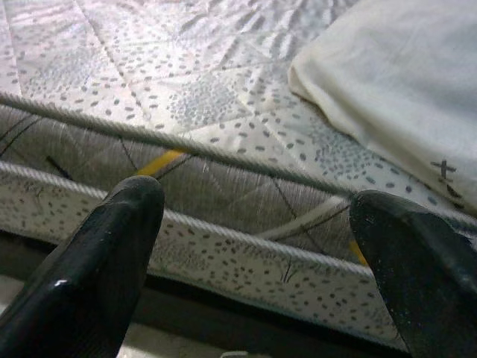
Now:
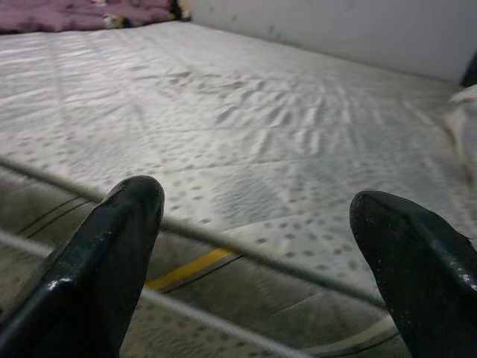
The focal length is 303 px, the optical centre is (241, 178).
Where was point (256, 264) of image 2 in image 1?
[208, 161]
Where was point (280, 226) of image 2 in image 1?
[235, 126]
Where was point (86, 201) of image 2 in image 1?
[42, 117]
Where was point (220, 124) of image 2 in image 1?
[184, 34]
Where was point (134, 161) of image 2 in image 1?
[90, 76]
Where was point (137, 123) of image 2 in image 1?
[94, 38]
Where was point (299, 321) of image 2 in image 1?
[252, 209]
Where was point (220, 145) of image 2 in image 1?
[182, 55]
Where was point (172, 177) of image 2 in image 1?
[129, 89]
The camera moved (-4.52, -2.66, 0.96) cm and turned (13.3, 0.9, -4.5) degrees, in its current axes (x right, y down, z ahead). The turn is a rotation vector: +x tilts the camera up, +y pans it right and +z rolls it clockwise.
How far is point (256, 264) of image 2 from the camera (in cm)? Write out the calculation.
Same point in image 1: (208, 161)
Lens distortion: small
With the camera's turn undone = (208, 161) rotated by (-13.3, -0.9, 4.5) degrees = (201, 229)
Disparity in x = 201 - 256 = -55 px
Pixels from centre = 201 - 241 = -40 px
Depth = (focal length * move right - pixels from centre * move ahead) / disparity = (303 * (-4.52) - (-40) * 0.96) / (-55) = (-1369.56 - (-38.4)) / (-55) = -1331.16 / (-55) = 24.2 cm
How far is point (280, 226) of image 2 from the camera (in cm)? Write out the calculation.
Same point in image 1: (235, 126)
Lens distortion: small
With the camera's turn undone = (235, 126) rotated by (-13.3, -0.9, 4.5) degrees = (232, 196)
Disparity in x = 232 - 280 = -48 px
Pixels from centre = 232 - 241 = -9 px
Depth = (focal length * move right - pixels from centre * move ahead) / disparity = (303 * (-4.52) - (-9) * 0.96) / (-48) = (-1369.56 - (-8.64)) / (-48) = -1360.92 / (-48) = 28.4 cm
